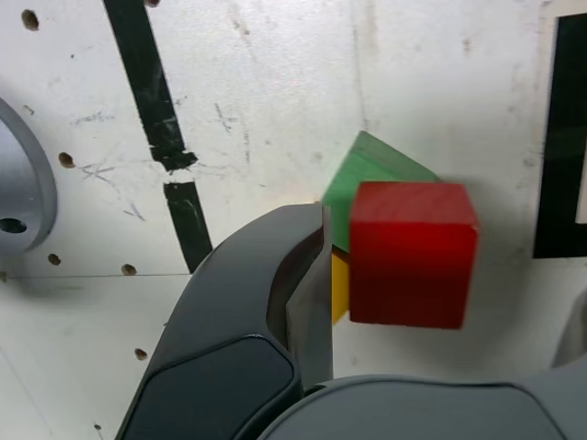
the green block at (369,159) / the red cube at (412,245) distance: 48 mm
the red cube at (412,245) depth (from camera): 131 mm
